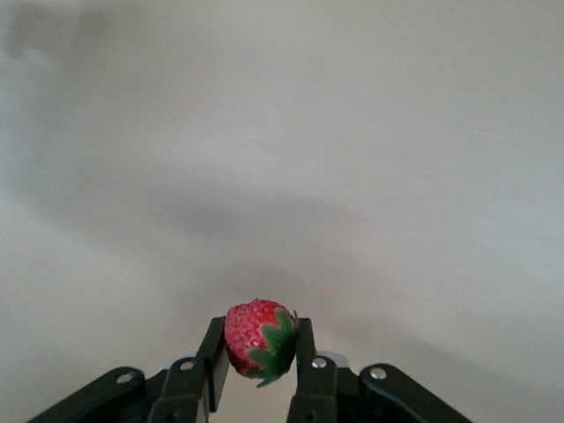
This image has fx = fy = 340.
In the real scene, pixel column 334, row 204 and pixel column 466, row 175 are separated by ninety millimetres, point to point.
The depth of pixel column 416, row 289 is two hundred thirty-one millimetres.
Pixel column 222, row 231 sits two hundred seventy-seven millimetres from the camera.
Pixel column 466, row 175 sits two hundred twenty-five millimetres from the camera.
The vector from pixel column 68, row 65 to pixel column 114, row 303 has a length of two hundred forty-one millimetres.
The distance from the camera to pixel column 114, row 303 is three hundred six millimetres.
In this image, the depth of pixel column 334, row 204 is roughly two hundred fifty-one millimetres.
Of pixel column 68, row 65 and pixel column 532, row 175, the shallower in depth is pixel column 532, row 175.
